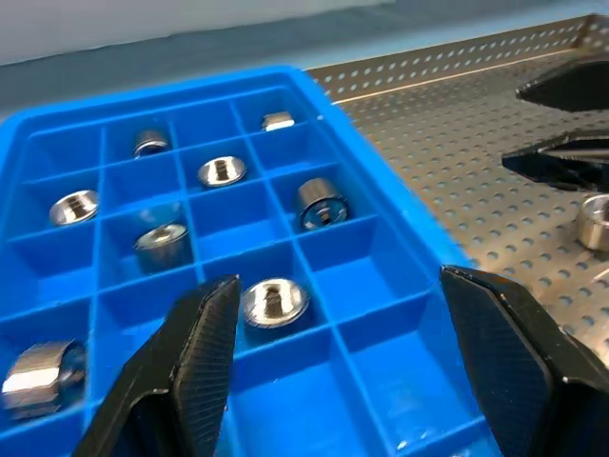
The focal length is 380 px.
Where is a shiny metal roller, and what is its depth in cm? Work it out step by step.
Pixel: (77, 207)
Endpoints: (49, 216), (97, 200)
Size in the image = √((97 − 49)² + (216 − 200)²) = 51 px
Physical size ≈ 3.1 cm
Depth = focal length × physical size / size in the image = 380 × 3.1 / 51 = 23.1 cm
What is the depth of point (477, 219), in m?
0.273
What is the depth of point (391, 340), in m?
0.193
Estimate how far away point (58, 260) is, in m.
0.223
